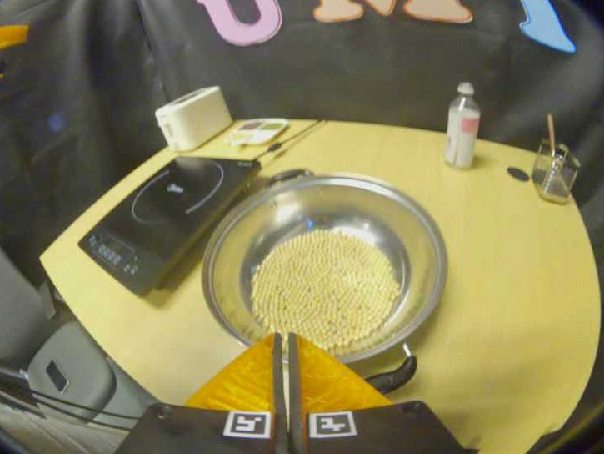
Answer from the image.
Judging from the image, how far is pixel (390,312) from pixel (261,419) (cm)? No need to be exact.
25 cm
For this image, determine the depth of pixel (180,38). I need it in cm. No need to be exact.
58 cm
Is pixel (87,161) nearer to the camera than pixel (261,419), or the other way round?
Pixel (261,419)
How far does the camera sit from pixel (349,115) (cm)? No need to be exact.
66 cm
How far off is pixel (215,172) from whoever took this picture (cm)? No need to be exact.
46 cm
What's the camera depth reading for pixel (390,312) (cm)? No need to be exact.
28 cm
